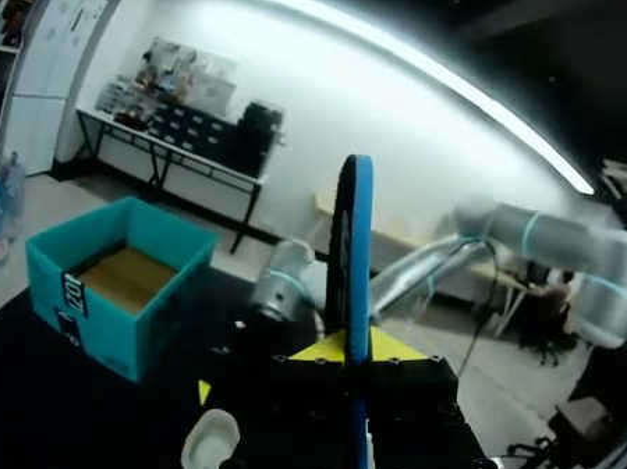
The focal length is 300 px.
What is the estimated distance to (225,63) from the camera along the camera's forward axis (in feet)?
8.755

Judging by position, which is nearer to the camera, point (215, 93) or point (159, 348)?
point (159, 348)

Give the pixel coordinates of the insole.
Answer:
[357, 241]

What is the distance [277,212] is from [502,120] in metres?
2.770

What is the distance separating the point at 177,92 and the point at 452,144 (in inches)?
123.50

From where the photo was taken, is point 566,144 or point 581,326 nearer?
point 581,326

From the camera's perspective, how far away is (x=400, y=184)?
10.258ft

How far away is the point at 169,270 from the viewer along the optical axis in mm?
747

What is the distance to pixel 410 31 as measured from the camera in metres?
2.378

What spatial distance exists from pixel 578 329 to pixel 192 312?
775 mm

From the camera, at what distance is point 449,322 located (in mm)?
3157

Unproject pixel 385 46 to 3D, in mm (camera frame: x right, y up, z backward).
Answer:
(656, 1886, -2451)

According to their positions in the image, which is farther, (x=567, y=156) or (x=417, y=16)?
(x=567, y=156)

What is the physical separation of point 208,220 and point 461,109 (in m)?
3.210

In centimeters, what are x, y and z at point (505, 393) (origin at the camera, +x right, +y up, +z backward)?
(166.1, -150.5, -197.8)

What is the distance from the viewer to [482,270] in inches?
115.47

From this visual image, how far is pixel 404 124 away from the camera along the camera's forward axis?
2942 mm

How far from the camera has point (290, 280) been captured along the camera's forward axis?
55.1 centimetres
